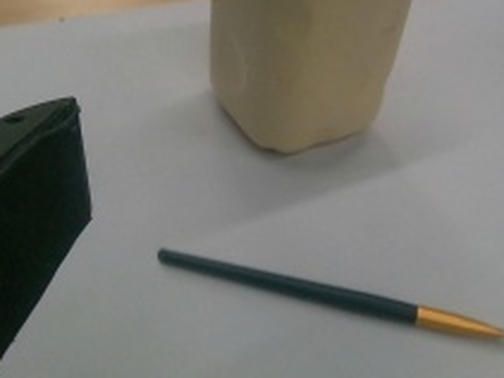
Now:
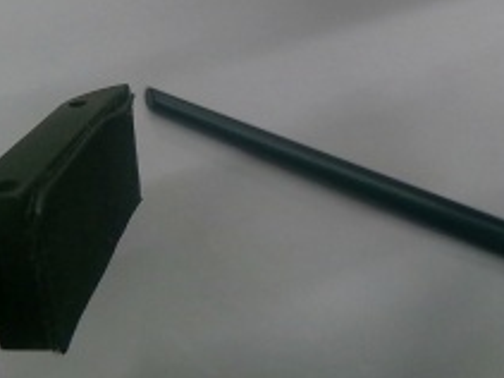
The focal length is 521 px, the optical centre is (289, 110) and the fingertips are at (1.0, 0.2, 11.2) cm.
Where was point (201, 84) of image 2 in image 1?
[191, 245]
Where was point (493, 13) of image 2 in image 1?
[347, 200]
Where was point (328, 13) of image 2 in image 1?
[256, 206]
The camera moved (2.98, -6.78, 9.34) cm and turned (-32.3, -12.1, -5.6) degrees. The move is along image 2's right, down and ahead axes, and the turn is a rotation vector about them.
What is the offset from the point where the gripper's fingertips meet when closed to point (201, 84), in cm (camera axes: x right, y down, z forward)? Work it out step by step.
In image 1: (191, 245)
Lens distortion: small
Corrected for the turn = (191, 245) rotated by (32.3, 12.1, 5.6) degrees = (306, -62)
Parallax in y = -62 − 84 = -146 px
Pixels from centre = -62 − 110 = -172 px
Depth = (focal length × move down − pixels from centre × move ahead) / parallax = (521 × (-6.78) − (-172) × 9.34) / (-146) = (-3532.38 − (-1606.48)) / (-146) = -1925.9 / (-146) = 13.2 cm
Right of the camera = (x − centre x) × depth / focal length = (201 − 289) × 13.2 / 521 = -2.2 cm
Down from the camera = (y − centre y) × depth / focal length = (84 − 110) × 13.2 / 521 = -0.7 cm
From the fingertips = (right, down, depth) − fingertips = (-2.2, -0.7, 13.2) − (1.0, 0.2, 11.2) = (-3.2, -0.9, 2.0) cm
If I closed now, would that point be between the fingertips? no
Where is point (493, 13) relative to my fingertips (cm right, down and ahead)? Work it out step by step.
In image 1: (347, 200)
Lens distortion: small
Corrected for the turn = (347, 200) rotated by (32.3, 12.1, 5.6) degrees = (479, -97)
Parallax in y = -97 − 13 = -110 px
Pixels from centre = -97 − 110 = -207 px
Depth = (focal length × move down − pixels from centre × move ahead) / parallax = (521 × (-6.78) − (-207) × 9.34) / (-110) = (-3532.38 − (-1933.38)) / (-110) = -1599 / (-110) = 14.5 cm
Right of the camera = (x − centre x) × depth / focal length = (493 − 289) × 14.5 / 521 = 5.7 cm
Down from the camera = (y − centre y) × depth / focal length = (13 − 110) × 14.5 / 521 = -2.7 cm
From the fingertips = (right, down, depth) − fingertips = (5.7, -2.7, 14.5) − (1.0, 0.2, 11.2) = (4.7, -2.9, 3.3) cm
If I closed now, would that point be between the fingertips? no
